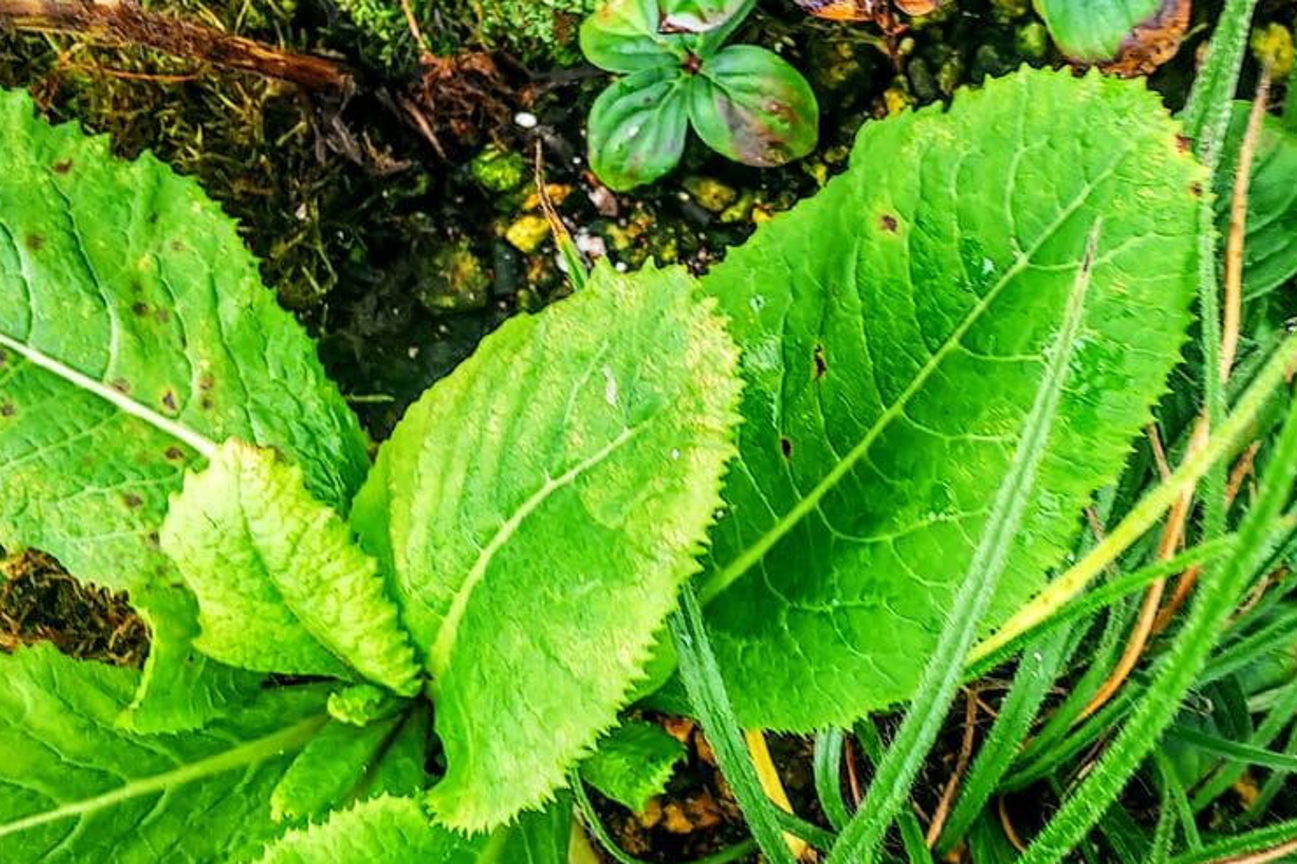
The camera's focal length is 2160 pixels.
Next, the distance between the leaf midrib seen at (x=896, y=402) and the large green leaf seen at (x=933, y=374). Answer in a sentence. In the real scene, the leaf midrib seen at (x=896, y=402) and the large green leaf seen at (x=933, y=374) are separated by 0.6 cm, point to point.
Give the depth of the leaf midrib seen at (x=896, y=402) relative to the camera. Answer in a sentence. The camera's distance to the leaf midrib seen at (x=896, y=402) comes out to 26.4 cm.
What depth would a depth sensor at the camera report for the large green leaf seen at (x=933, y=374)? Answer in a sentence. The camera's distance to the large green leaf seen at (x=933, y=374) comes out to 26.1 cm.
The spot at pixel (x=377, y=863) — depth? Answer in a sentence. The image puts the spot at pixel (x=377, y=863) at a depth of 26.2 cm.
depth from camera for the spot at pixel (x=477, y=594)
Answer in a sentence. From the lens, the spot at pixel (x=477, y=594) is about 26.3 cm away.
